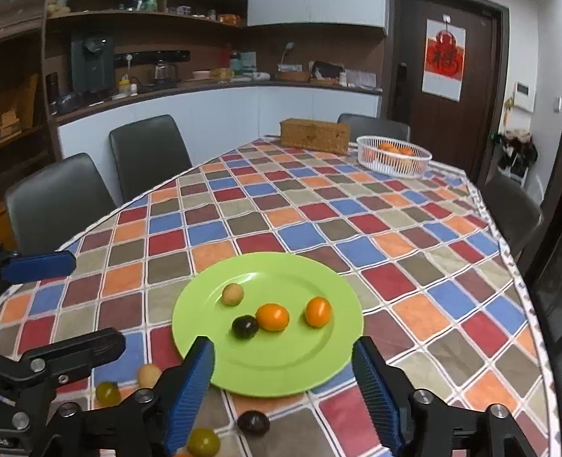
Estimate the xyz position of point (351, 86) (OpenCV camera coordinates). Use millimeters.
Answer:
(511, -1061, 1834)

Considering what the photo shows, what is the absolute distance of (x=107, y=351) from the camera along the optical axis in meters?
0.100

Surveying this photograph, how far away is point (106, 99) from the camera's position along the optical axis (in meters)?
1.187

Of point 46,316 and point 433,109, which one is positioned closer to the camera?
point 46,316

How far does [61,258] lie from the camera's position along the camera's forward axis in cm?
14.8

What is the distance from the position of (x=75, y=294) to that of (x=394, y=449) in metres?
0.458

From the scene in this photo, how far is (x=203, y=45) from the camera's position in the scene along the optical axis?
5.966ft

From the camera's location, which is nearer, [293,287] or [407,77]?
[293,287]

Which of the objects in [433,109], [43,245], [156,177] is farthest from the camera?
[433,109]

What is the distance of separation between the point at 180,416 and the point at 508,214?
0.795m

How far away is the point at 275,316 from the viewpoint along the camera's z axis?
29.0cm

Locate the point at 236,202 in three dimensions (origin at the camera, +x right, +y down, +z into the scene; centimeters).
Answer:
(-9.6, -5.8, 60.3)

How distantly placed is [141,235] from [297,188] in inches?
14.70

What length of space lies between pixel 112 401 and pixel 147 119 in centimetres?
122.5

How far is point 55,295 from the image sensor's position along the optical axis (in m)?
0.334

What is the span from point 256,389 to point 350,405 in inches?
3.66

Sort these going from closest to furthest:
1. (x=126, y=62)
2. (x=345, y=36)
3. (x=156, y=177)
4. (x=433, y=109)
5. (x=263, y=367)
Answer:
(x=263, y=367) < (x=156, y=177) < (x=126, y=62) < (x=345, y=36) < (x=433, y=109)

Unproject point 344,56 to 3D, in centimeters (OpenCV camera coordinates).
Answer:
(49.0, -138.1, 188.3)

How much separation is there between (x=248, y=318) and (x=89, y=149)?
104.0cm

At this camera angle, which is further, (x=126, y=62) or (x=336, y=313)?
(x=126, y=62)

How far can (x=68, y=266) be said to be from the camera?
15.4cm

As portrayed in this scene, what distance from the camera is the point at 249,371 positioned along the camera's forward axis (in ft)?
0.806

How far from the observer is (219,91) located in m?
1.566
